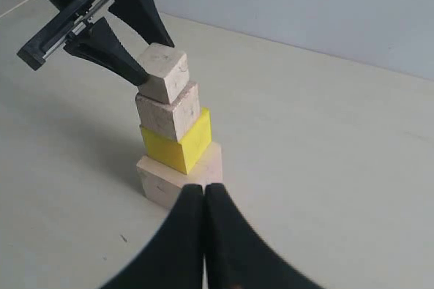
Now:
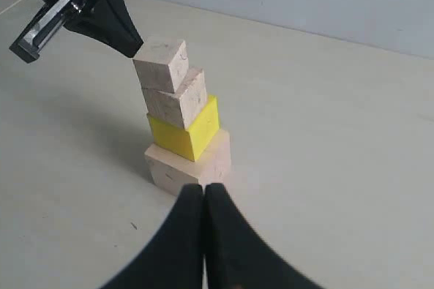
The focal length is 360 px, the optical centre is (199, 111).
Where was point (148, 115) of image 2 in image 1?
[141, 126]
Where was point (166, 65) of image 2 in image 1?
[161, 78]
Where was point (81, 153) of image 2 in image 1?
[72, 163]
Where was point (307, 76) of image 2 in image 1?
[299, 92]
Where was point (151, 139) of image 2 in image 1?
[143, 151]
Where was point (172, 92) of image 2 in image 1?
[167, 104]
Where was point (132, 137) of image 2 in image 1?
[125, 148]
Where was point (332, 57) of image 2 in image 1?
[323, 74]
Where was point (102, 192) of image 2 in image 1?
[93, 204]
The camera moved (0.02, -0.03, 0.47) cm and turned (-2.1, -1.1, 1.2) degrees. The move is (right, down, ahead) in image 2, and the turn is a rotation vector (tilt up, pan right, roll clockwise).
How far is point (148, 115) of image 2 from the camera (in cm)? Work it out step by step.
Match in image 1: (141, 126)
Lens distortion: small
Without the rotation = (141, 126) rotated by (2.1, 1.1, -1.2) degrees = (148, 114)
Parallax in y = 114 - 115 = -1 px, too small to triangulate
Depth by eye ≈ 41.5 cm
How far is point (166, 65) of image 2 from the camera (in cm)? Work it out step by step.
Match in image 1: (161, 78)
Lens distortion: small
Without the rotation = (161, 78) rotated by (2.1, 1.1, -1.2) degrees = (167, 65)
Parallax in x = 167 - 166 = 1 px, too small to triangulate
Depth by eye ≈ 33.4 cm
